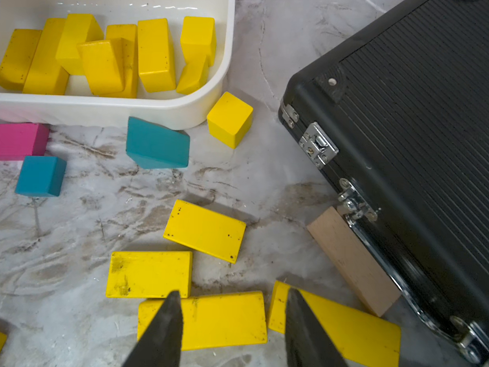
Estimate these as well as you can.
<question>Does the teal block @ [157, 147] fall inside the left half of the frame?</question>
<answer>yes</answer>
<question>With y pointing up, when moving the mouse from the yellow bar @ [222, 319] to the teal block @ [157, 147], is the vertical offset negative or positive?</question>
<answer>positive</answer>
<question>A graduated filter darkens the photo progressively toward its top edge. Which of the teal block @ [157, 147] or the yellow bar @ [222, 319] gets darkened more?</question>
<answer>the teal block</answer>
